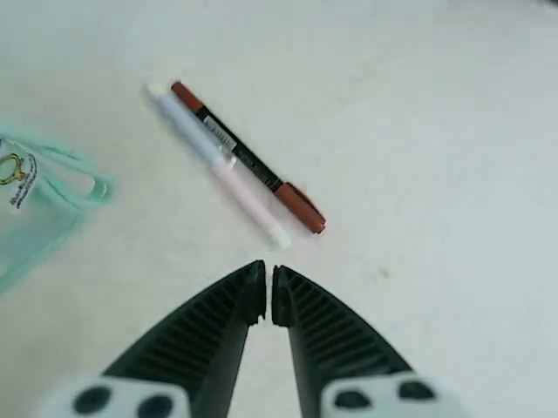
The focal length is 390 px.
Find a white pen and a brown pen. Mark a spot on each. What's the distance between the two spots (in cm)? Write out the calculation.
White pen: pixel (219, 166), depth ≈ 28.1 cm
Brown pen: pixel (248, 160), depth ≈ 28.5 cm
Offset in the image plane ≈ 2.1 cm
Depth offset = 28.5 - 28.1 = 0.4 cm
Total distance = sqrt(offset in the image plane^2 + depth offset^2) = sqrt(2.1^2 + 0.4^2) = 2.1 cm
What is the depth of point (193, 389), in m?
0.081
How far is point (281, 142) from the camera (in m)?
0.291
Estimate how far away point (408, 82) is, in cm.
31.6
